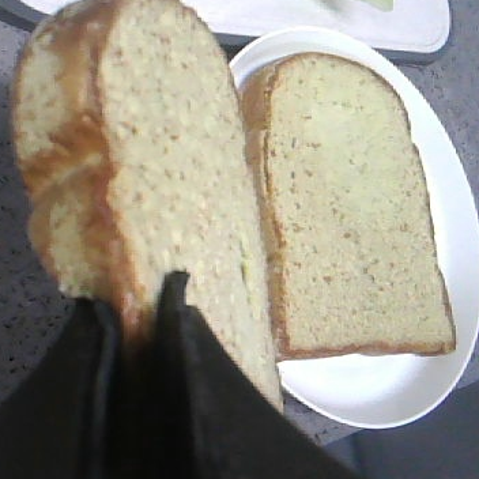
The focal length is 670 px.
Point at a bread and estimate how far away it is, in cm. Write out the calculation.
Location: (331, 154)
Edges: (322, 54), (367, 353)
Span in pixels = sqrt((367 - 322)^2 + (353 - 54)^2) = 302 px
True span: about 13.9 cm
Depth = focal length * true span / span in pixels = 670 * 13.9 / 302 = 30.8 cm
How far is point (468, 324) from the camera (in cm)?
33.4
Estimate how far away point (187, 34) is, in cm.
15.7
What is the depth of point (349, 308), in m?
0.286
